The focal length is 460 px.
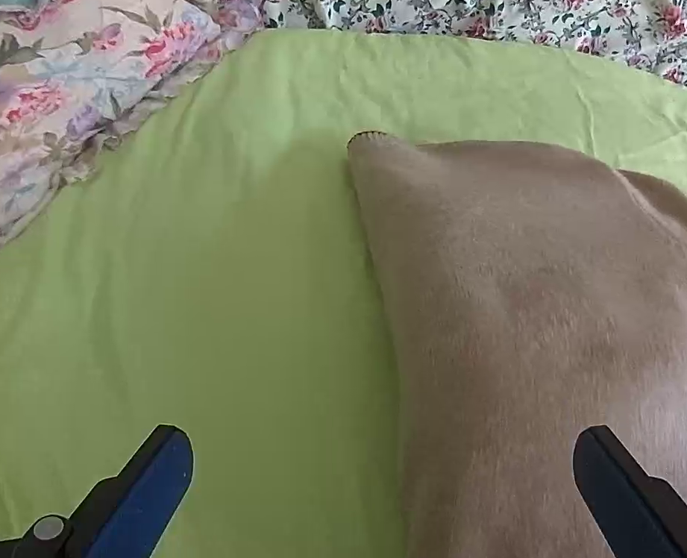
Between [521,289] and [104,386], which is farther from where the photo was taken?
[104,386]

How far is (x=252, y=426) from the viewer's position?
0.752ft

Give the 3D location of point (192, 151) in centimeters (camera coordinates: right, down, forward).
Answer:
(-13.7, -11.4, 38.7)

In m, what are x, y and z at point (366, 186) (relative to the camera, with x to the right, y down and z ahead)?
(0.015, -0.062, 0.305)

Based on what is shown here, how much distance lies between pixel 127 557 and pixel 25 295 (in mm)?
300

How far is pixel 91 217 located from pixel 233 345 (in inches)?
7.55

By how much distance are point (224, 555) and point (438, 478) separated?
11.0cm

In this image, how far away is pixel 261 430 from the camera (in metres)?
0.228

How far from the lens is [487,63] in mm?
456

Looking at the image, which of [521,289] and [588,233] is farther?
[588,233]

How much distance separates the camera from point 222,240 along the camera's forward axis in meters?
0.318

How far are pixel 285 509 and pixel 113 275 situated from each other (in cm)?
20.4

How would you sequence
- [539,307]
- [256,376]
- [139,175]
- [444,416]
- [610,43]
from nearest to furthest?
1. [444,416]
2. [539,307]
3. [256,376]
4. [139,175]
5. [610,43]

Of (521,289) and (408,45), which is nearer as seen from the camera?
(521,289)

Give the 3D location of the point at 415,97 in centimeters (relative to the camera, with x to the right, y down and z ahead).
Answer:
(6.8, -17.8, 42.1)

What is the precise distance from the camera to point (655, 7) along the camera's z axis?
1.330 feet

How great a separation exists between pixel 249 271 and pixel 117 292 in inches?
3.78

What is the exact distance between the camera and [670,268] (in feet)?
0.702

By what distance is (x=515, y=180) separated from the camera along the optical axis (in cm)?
28.2

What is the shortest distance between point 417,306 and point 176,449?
0.435 feet

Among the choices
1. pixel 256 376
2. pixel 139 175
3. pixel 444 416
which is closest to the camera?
pixel 444 416

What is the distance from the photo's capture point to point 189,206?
344 mm

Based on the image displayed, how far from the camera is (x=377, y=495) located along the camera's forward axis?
0.203 m
